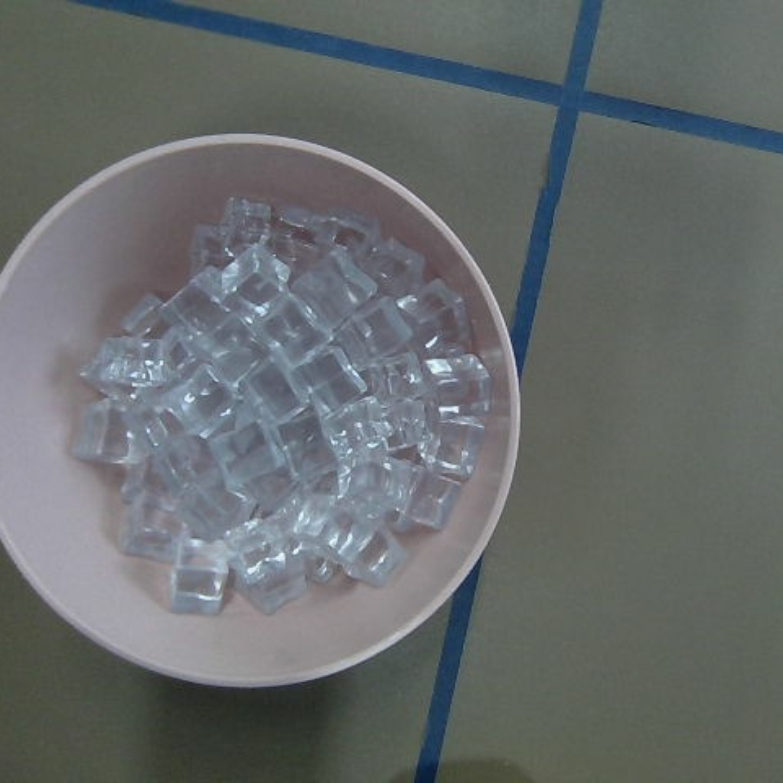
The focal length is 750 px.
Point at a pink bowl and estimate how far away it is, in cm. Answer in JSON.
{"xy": [110, 245], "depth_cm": 30.2}
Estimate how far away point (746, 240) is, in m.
0.369
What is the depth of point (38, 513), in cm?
29.3
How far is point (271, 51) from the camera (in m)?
0.365
